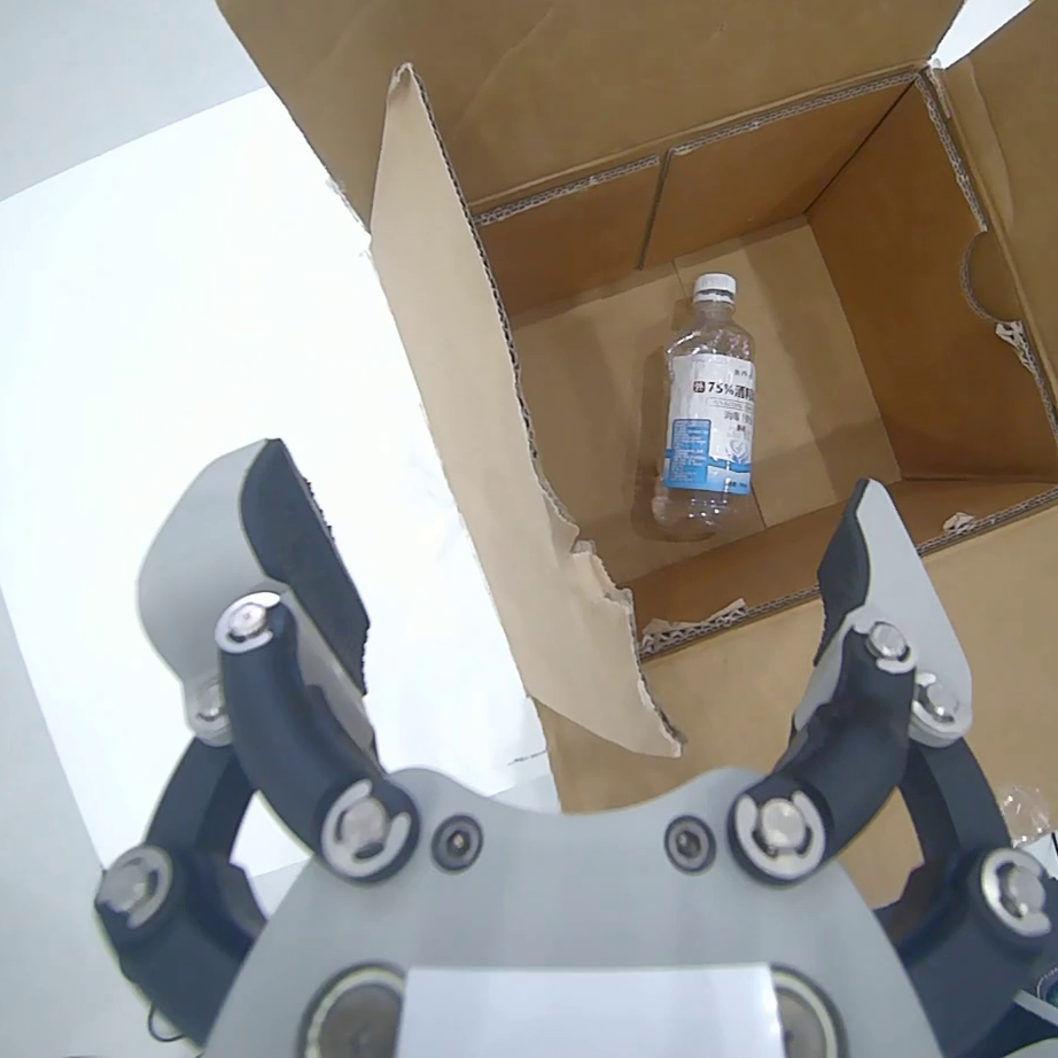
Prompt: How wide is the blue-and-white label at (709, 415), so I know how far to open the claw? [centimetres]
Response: I'd say 5.6 centimetres.

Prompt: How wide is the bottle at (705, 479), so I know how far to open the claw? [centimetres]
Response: I'd say 5.5 centimetres.

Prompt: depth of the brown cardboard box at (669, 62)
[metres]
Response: The camera is 0.229 metres from the brown cardboard box at (669, 62).

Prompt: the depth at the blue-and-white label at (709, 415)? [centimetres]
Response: 35.8 centimetres from the camera.

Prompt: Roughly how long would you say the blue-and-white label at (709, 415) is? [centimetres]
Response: 9.0 centimetres or so.

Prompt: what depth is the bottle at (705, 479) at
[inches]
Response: Estimated at 14.0 inches.

